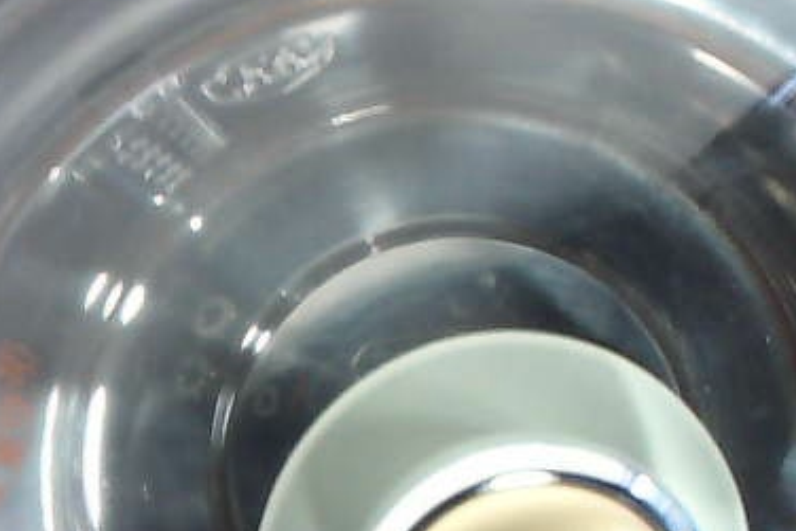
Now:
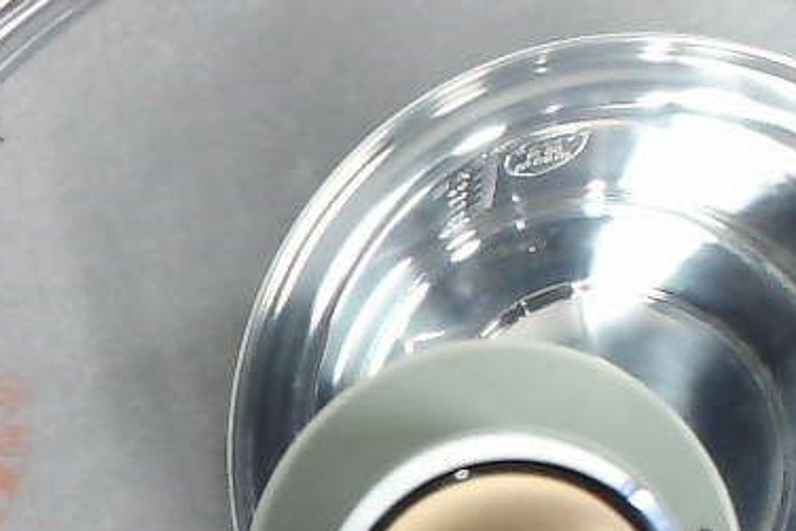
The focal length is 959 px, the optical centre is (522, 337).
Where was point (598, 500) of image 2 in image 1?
moved
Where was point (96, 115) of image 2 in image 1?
out of view
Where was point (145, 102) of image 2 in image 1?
out of view
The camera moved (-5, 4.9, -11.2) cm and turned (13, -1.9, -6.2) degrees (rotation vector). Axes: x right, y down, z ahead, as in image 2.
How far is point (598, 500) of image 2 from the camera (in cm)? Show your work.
Same point in image 1: it moved, so can't triangulate
Depth ≈ 11.0 cm
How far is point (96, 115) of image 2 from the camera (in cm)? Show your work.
Same point in image 1: out of view, so can't triangulate
Depth ≈ 42.7 cm
